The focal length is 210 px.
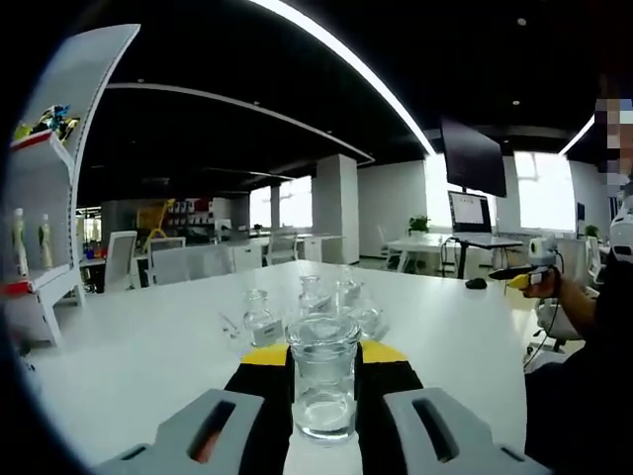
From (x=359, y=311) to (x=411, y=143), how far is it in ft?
15.636

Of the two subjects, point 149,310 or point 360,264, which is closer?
point 149,310

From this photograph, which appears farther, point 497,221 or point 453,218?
point 497,221

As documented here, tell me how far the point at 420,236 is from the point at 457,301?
2510 millimetres

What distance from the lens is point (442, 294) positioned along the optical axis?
25.37 inches

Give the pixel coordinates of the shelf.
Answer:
(54,169)

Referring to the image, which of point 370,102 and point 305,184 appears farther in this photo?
point 305,184

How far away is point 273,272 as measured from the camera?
3.534ft

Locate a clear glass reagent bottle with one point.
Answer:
[324,390]

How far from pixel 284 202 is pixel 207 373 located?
5914 mm

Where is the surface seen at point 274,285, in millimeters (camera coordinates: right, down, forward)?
(-204, 186, 849)

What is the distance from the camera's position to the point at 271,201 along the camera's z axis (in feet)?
19.970

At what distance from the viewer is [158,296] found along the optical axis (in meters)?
0.608

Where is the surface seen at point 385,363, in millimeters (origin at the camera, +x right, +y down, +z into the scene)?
(25, 49, 71)

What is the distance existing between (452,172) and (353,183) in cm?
413.8

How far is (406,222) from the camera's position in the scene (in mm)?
4887

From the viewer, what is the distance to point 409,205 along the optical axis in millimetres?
4805

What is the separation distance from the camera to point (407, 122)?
267.9cm

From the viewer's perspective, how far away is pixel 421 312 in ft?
1.734
